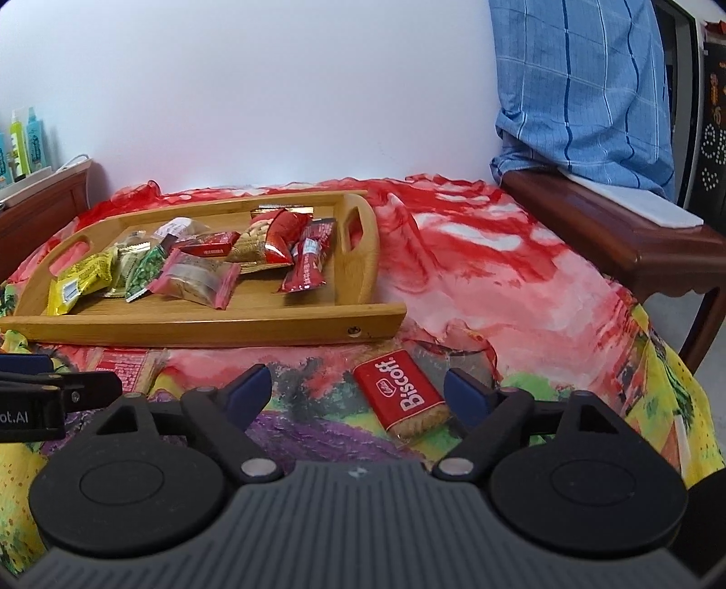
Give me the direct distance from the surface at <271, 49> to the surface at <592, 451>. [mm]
Around 729 mm.

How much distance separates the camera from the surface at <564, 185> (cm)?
Around 50.4 cm.

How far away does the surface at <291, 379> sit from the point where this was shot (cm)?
Around 18.9 cm.

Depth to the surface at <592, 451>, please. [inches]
Around 2.0 in.

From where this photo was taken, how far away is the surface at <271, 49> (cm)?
Around 52.8 cm.

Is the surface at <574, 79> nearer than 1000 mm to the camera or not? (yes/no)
Yes.

